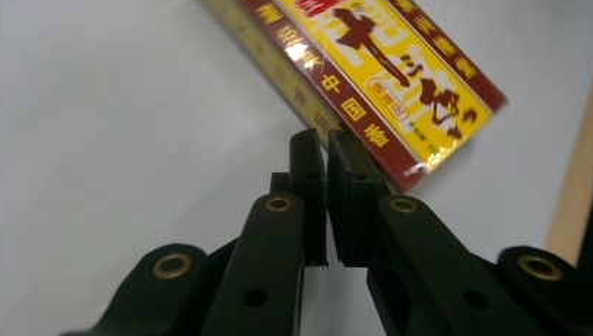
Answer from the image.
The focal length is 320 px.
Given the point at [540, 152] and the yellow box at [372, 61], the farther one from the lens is the point at [540, 152].
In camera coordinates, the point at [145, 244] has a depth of 9.9 centimetres.
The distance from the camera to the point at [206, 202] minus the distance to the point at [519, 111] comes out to -3.8 centimetres.
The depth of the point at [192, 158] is 11.1 centimetres.
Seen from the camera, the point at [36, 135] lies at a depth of 10.4 centimetres.
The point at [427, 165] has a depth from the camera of 9.9 centimetres.
